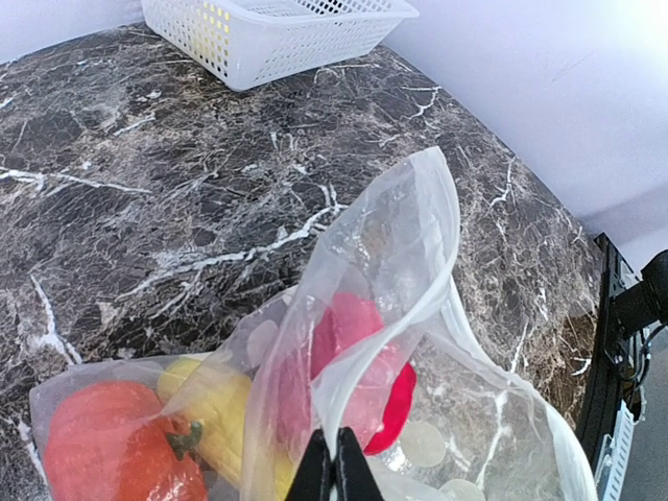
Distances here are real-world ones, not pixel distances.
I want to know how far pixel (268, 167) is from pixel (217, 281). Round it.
5 inches

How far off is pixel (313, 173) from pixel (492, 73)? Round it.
18 inches

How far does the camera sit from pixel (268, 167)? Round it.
12 inches

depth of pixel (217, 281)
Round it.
9 inches

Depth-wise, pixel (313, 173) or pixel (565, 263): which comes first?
Pixel (313, 173)

